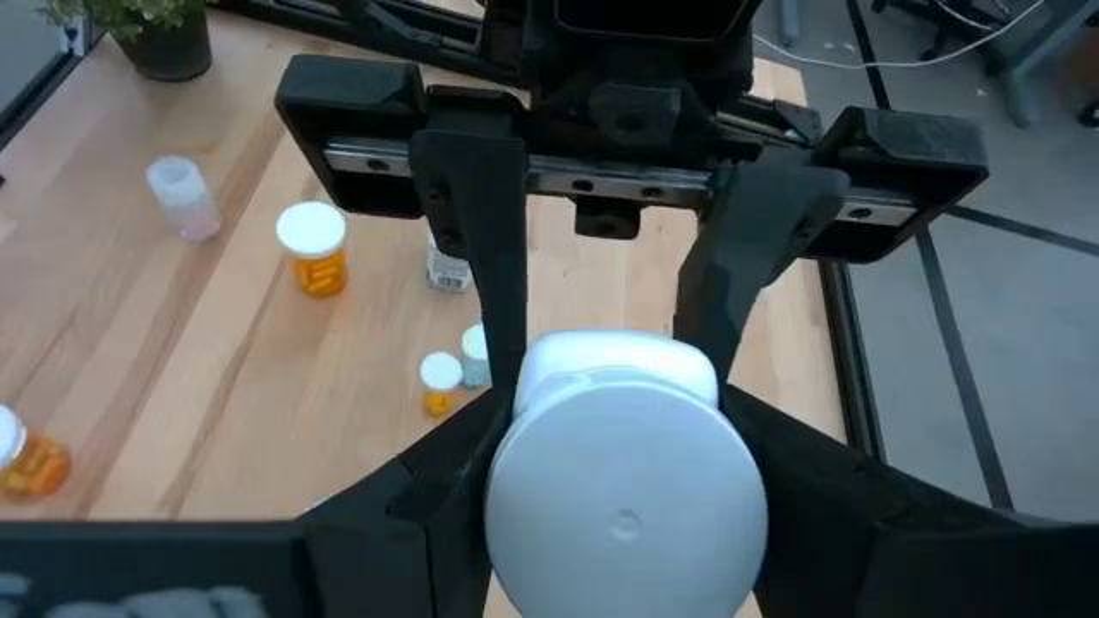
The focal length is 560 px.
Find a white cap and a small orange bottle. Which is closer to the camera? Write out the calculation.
White cap: at (311, 229), depth: about 38.4 cm
Small orange bottle: at (36, 460), depth: about 32.3 cm
Comparison: 32.3 < 38.4
Closer: small orange bottle
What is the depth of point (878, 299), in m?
1.759
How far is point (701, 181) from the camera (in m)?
0.159
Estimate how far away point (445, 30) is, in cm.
58.6
